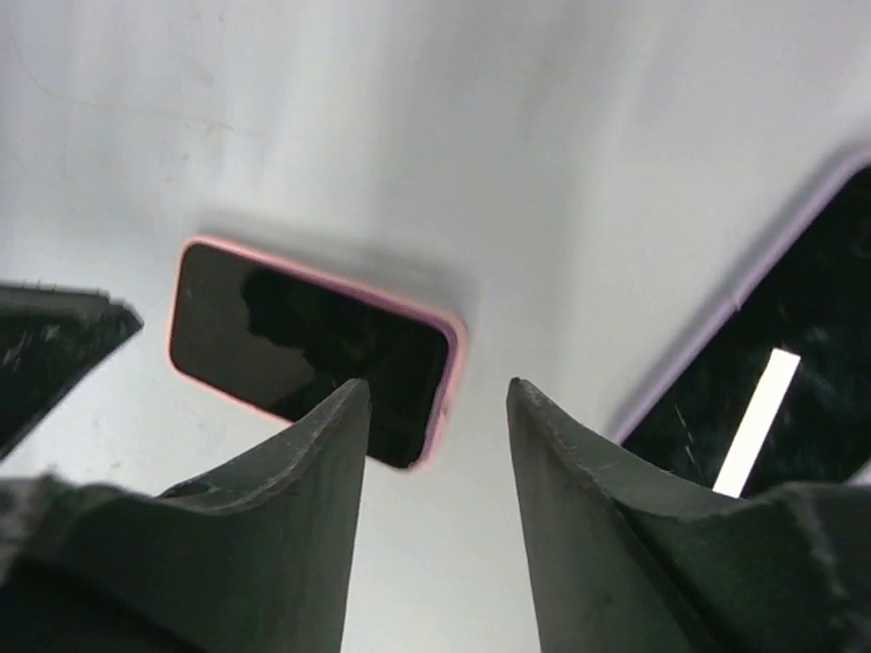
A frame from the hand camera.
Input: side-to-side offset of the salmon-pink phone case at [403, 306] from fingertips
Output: Left: 0.6 inches.
